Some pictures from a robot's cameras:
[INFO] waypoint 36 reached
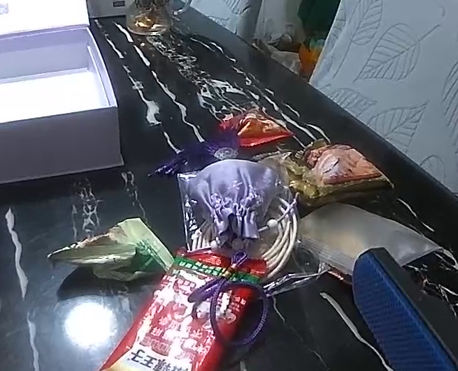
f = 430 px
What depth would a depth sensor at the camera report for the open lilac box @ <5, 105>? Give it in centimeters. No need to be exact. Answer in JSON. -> {"value_cm": 42}
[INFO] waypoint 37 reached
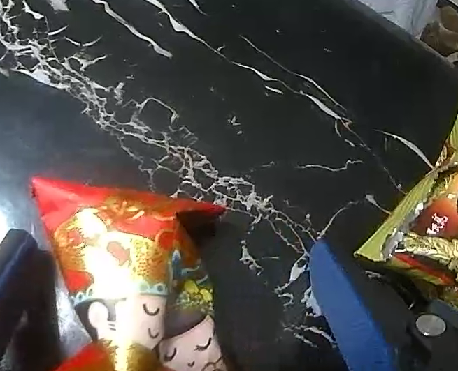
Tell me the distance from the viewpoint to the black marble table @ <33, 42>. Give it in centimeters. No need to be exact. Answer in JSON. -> {"value_cm": 15}
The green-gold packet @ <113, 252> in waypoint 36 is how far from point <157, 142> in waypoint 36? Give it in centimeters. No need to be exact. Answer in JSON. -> {"value_cm": 17}
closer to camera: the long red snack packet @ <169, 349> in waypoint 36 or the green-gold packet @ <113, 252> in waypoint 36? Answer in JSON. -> {"value": "long red snack packet"}
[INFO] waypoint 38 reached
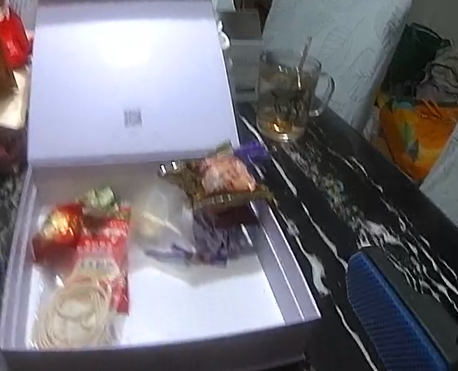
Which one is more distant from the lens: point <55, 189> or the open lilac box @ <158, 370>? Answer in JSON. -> {"value": "point <55, 189>"}
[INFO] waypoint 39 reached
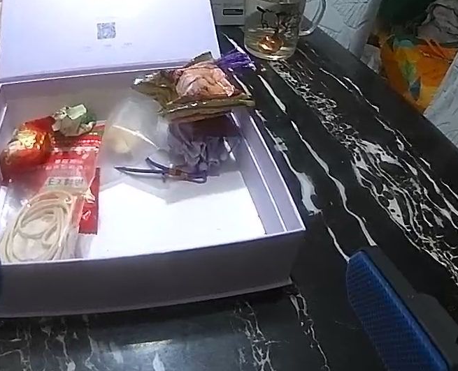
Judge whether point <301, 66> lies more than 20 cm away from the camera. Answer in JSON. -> {"value": true}
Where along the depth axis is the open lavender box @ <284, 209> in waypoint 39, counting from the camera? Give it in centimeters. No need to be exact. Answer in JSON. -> {"value_cm": 29}
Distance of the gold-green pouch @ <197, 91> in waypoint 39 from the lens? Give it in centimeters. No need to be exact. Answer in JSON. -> {"value_cm": 33}
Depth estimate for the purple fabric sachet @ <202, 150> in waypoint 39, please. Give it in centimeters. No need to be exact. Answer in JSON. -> {"value_cm": 36}
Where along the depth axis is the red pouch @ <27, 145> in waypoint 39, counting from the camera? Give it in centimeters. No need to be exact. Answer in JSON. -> {"value_cm": 33}
